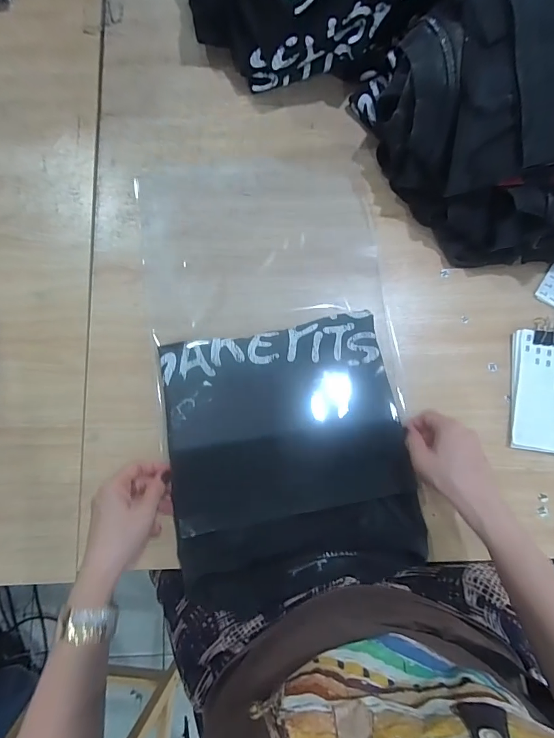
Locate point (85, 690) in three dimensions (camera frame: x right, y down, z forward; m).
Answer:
(-0.158, 0.265, 0.310)

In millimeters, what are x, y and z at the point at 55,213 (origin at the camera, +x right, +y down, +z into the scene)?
(-298, -209, 518)

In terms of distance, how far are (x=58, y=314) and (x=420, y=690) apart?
523 millimetres

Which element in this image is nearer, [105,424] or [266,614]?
[266,614]

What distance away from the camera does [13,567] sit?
420 mm

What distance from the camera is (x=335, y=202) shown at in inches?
20.13

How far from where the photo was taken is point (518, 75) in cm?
37.9

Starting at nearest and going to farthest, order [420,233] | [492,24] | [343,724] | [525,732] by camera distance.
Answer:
[525,732] → [343,724] → [492,24] → [420,233]

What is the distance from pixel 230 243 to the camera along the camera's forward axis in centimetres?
50.6

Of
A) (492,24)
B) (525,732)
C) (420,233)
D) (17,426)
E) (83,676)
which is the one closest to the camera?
(525,732)

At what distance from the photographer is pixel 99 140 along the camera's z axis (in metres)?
0.531

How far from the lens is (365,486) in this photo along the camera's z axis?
42.3 centimetres

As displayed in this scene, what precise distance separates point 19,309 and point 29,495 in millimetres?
229

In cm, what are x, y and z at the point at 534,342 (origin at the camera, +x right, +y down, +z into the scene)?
(31.1, -3.2, 46.4)

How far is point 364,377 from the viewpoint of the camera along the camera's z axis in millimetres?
456

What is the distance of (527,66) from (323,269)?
0.275 metres

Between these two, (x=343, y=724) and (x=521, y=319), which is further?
(x=521, y=319)

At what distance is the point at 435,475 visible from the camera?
0.372 m

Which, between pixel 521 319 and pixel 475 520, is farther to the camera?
pixel 521 319

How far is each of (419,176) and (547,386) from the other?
29.1 cm

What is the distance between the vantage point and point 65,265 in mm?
502

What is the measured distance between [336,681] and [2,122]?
737 mm

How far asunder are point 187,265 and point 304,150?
0.737 feet
